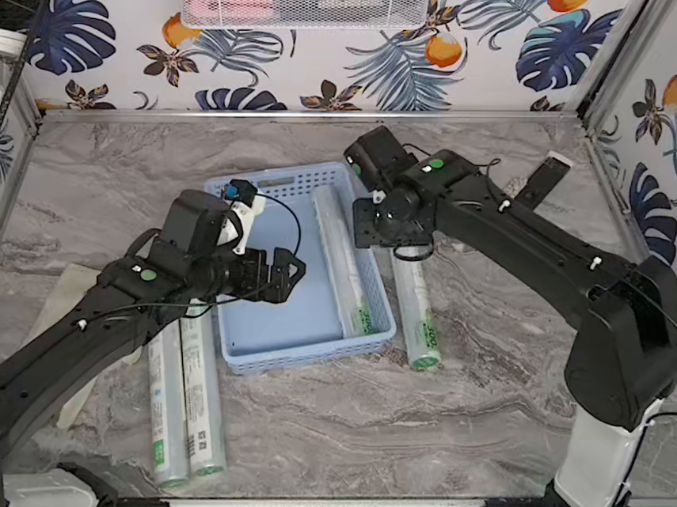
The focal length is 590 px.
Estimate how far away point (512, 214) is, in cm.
57.3
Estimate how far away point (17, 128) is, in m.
1.241
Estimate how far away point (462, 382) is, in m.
0.892
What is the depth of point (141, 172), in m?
1.143
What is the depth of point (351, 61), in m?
1.183
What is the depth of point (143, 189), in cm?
111.7
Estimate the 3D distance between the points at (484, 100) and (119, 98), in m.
0.786
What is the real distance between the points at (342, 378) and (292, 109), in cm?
60.4
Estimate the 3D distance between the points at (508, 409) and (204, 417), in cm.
44.3
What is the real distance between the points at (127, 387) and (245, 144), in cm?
51.8
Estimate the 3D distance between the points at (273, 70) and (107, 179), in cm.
39.3
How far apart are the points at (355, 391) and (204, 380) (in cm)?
22.5
